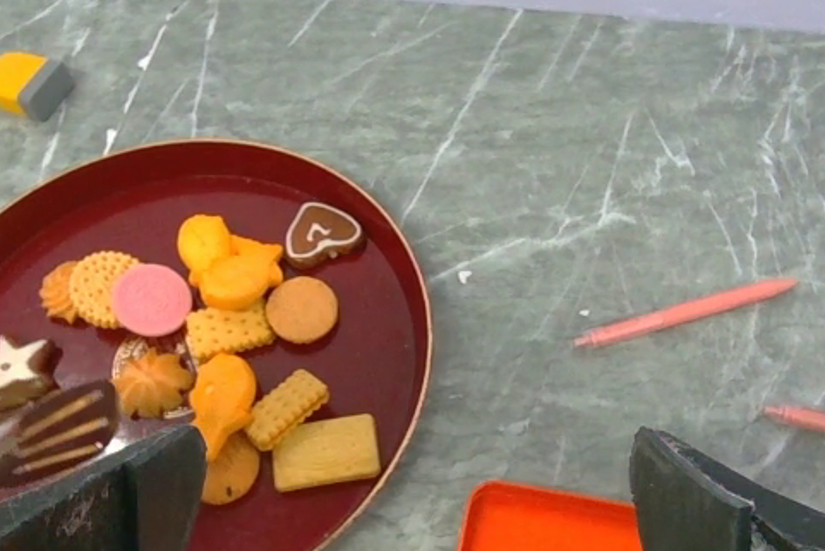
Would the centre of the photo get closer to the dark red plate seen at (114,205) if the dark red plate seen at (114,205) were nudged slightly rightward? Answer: Yes
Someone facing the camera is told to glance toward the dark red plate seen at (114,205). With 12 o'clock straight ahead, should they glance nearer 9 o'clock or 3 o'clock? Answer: 3 o'clock
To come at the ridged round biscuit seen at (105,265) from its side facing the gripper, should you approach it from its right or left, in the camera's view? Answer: Right
